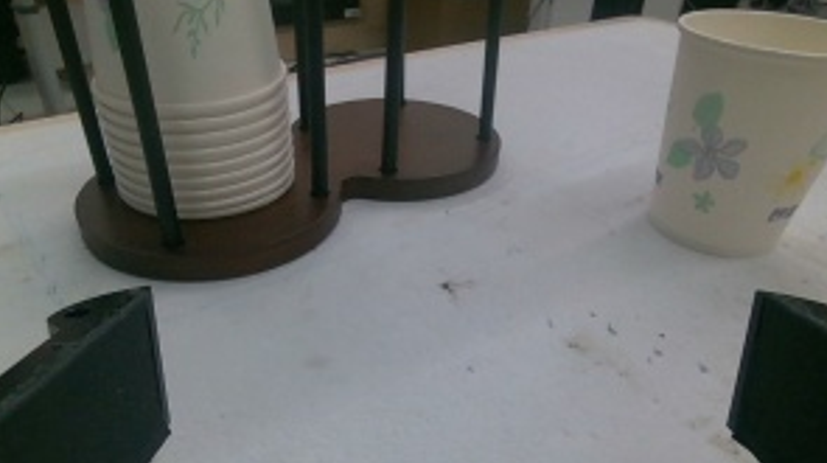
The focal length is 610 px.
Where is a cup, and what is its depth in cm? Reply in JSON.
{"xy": [777, 74], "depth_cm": 20.2}
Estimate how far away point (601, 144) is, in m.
0.339
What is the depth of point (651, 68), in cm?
47.1
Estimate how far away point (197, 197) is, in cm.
22.6
